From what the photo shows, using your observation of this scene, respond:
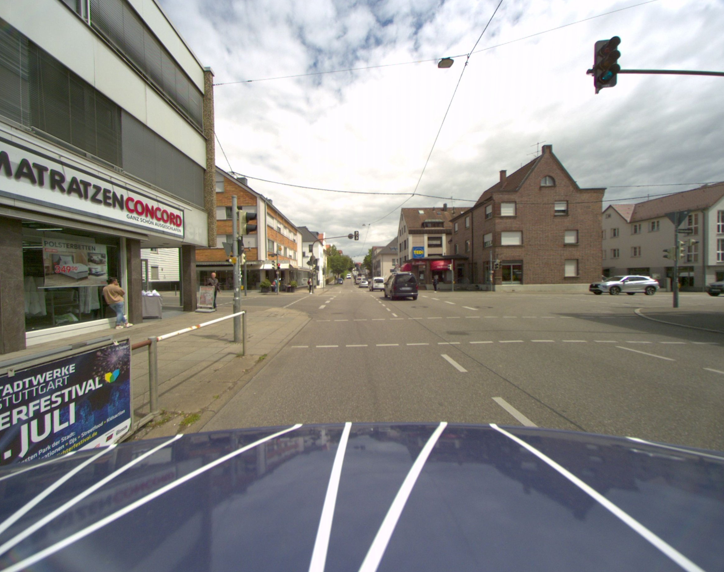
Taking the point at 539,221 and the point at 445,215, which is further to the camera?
the point at 445,215

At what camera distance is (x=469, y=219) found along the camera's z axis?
35.4 m

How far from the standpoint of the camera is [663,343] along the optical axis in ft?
23.7

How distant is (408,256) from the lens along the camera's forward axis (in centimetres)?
5308

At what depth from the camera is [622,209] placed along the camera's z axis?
120ft

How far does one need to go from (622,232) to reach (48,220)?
49369 mm

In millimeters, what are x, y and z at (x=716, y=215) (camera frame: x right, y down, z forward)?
(32954, -6620, 27791)

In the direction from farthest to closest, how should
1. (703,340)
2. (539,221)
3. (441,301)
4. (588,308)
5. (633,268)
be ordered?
(633,268)
(539,221)
(441,301)
(588,308)
(703,340)

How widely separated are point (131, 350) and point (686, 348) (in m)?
12.6

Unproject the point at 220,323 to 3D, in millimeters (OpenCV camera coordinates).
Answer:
(-5226, 1365, 10122)

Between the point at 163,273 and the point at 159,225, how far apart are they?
2648 cm

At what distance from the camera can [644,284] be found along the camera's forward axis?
2384cm

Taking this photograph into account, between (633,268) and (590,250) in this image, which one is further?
(633,268)

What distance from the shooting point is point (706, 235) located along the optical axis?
91.9 feet

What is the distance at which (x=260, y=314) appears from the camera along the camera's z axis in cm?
1239

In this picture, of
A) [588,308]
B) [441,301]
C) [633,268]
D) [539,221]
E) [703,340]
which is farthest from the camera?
[633,268]

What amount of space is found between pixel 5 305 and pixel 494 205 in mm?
32526

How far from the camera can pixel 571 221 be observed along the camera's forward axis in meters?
28.9

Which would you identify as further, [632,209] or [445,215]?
[445,215]

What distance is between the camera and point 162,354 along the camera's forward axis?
3091mm

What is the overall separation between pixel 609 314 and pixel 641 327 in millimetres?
3815

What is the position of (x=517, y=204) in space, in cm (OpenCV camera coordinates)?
(1545, -807, 2873)

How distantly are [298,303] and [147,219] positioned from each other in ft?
35.3
